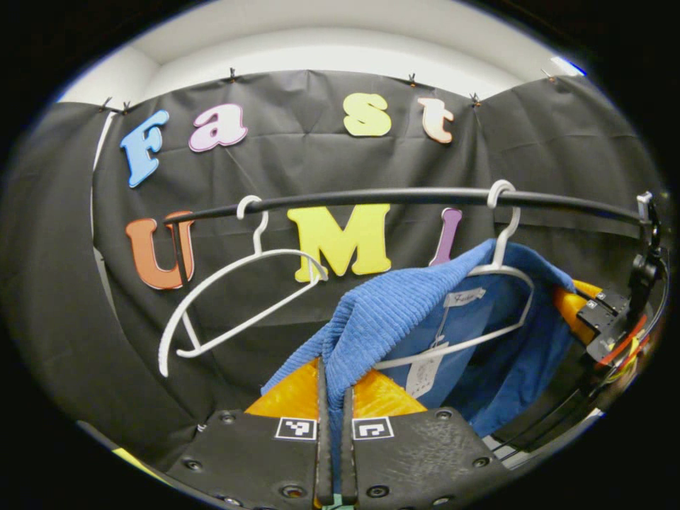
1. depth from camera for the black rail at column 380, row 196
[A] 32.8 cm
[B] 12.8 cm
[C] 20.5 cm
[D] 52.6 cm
[C] 20.5 cm
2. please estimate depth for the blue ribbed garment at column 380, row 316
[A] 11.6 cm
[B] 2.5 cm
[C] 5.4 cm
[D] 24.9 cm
[A] 11.6 cm
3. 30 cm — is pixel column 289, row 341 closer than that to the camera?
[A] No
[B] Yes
[A] No
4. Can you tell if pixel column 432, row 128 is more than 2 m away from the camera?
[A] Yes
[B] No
[B] No
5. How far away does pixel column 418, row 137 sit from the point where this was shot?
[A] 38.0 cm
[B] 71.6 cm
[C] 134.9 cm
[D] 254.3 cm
[B] 71.6 cm
